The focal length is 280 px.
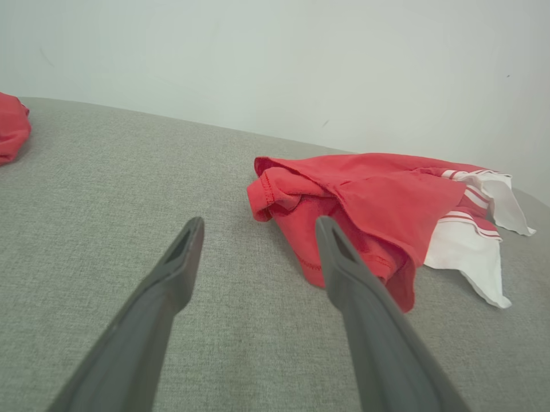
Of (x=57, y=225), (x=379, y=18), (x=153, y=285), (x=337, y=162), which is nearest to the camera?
(x=153, y=285)

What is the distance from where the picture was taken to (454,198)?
322 mm

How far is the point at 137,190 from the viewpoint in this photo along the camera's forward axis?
0.247 m

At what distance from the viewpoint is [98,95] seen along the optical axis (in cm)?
55.4

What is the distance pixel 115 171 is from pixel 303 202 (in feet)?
0.608

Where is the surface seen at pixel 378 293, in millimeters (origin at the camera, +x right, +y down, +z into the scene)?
(27, 23, 72)

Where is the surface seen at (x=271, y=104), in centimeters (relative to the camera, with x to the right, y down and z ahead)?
(-0.6, -22.3, 61.7)

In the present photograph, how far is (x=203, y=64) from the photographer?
1.823 feet

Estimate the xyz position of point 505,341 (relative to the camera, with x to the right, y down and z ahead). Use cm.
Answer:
(19.0, 11.2, 22.6)

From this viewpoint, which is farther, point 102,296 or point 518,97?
point 518,97

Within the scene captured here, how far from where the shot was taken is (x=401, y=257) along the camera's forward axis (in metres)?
0.205

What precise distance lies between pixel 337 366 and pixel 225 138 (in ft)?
1.046

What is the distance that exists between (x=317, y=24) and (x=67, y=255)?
580mm

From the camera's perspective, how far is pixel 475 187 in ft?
1.177

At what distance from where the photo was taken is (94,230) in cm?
20.0

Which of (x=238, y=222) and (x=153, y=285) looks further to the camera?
(x=238, y=222)

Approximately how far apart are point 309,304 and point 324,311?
12mm

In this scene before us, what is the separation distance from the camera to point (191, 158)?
1.037 feet

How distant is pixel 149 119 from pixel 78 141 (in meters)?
0.118

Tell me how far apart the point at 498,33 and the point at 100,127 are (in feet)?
2.582

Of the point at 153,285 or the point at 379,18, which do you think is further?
the point at 379,18

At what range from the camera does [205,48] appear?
54.2cm

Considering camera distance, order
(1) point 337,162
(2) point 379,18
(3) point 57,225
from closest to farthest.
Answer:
(3) point 57,225 → (1) point 337,162 → (2) point 379,18
